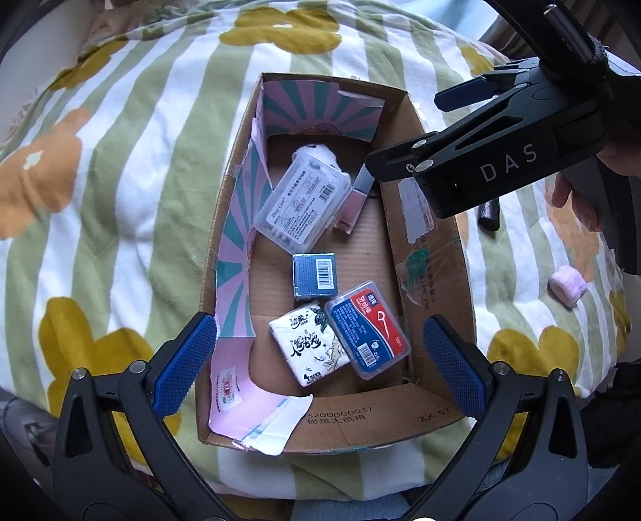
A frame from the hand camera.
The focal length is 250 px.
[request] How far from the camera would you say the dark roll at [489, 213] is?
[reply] 0.296 m
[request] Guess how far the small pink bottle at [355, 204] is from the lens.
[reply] 0.256 m
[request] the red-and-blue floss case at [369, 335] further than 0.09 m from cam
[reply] yes
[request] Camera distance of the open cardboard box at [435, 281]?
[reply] 0.182 m
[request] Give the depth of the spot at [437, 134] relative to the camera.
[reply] 0.089 m
